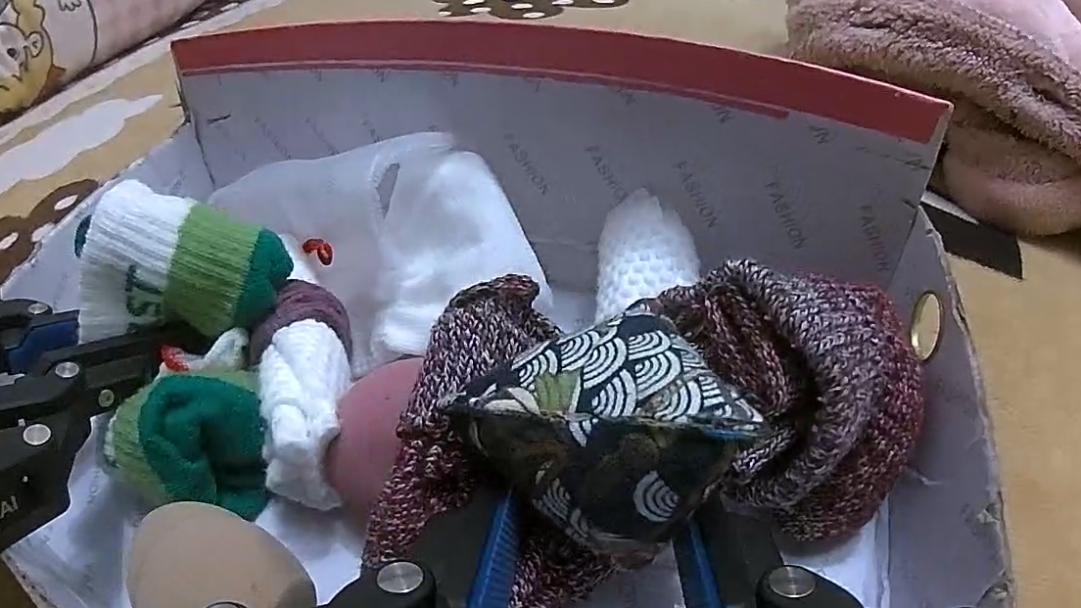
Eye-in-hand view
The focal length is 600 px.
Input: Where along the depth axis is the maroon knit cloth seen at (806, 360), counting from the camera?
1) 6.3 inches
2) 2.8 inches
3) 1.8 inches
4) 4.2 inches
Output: 4
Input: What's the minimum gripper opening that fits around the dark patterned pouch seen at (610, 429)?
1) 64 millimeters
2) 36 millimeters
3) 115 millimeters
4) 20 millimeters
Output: 2
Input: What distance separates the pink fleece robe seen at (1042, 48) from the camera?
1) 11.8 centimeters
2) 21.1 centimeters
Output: 2
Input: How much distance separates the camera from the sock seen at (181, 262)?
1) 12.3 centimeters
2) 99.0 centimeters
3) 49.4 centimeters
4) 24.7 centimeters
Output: 1
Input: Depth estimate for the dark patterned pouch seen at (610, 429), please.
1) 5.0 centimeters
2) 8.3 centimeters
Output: 2
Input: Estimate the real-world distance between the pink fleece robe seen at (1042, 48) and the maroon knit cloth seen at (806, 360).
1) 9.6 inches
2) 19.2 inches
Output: 1
